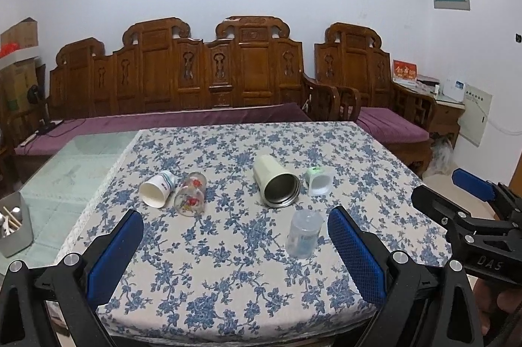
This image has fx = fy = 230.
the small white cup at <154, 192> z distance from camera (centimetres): 51
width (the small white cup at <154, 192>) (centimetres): 6
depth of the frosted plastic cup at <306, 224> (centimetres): 36
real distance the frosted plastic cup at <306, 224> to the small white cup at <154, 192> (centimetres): 34
